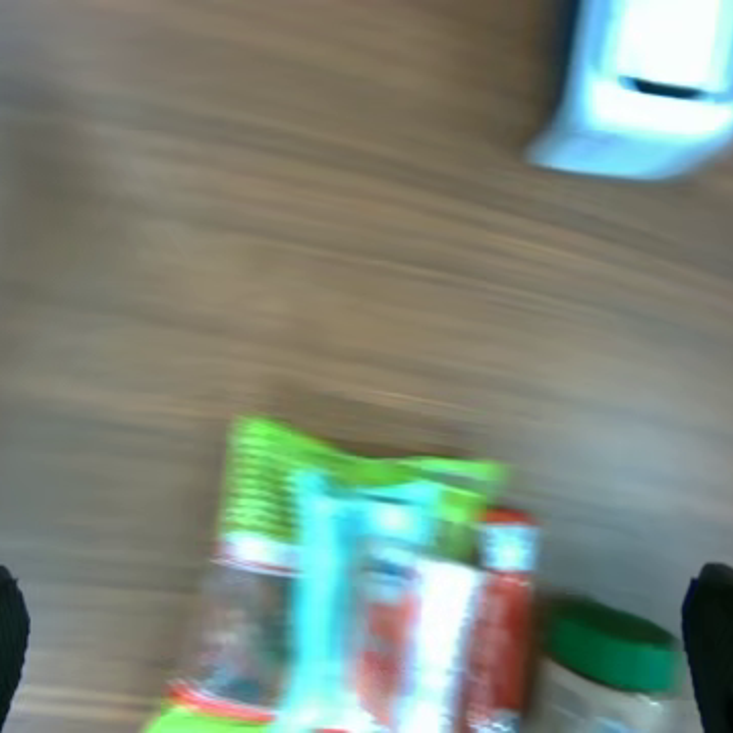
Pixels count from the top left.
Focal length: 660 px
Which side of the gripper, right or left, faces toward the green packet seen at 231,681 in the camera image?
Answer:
left
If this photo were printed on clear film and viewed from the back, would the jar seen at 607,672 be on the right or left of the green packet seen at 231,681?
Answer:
left
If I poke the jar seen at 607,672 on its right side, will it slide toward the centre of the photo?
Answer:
yes
